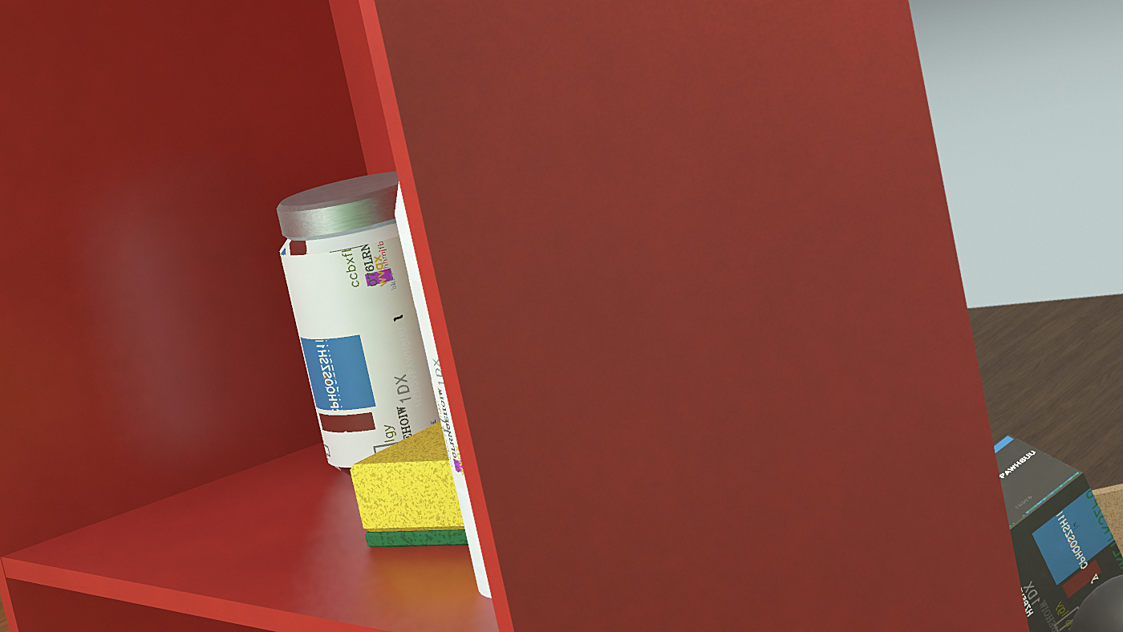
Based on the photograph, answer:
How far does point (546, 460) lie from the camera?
3.516ft

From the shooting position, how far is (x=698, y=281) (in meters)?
1.107

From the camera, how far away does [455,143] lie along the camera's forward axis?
1.047m

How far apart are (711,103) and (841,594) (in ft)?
0.593

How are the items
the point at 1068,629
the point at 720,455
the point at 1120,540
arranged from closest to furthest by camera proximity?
the point at 720,455
the point at 1068,629
the point at 1120,540

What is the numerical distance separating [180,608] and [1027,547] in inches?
20.45

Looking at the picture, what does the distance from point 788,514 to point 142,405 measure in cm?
38.3

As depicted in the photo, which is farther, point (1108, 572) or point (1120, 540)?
point (1120, 540)

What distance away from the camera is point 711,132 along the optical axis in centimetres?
110.8

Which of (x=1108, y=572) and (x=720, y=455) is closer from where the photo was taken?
(x=720, y=455)

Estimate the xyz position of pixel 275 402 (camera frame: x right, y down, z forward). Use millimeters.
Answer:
(-127, 38, 1452)

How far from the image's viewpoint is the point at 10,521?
4.519ft

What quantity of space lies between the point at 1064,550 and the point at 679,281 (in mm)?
578

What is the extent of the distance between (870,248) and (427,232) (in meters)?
0.187

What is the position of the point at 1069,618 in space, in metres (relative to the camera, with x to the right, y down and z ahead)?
(0.254, 0.152, 1.637)

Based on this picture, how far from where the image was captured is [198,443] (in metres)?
1.429

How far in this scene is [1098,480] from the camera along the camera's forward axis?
509.3cm

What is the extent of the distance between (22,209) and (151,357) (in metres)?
0.088

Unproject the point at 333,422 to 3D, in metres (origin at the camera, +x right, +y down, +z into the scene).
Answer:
(-0.096, 0.045, 1.374)

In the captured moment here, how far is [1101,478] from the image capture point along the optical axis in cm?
509.8

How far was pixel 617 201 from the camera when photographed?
3.562 ft

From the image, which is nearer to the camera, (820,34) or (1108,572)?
(820,34)

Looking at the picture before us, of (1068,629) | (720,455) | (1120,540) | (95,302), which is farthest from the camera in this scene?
(1120,540)
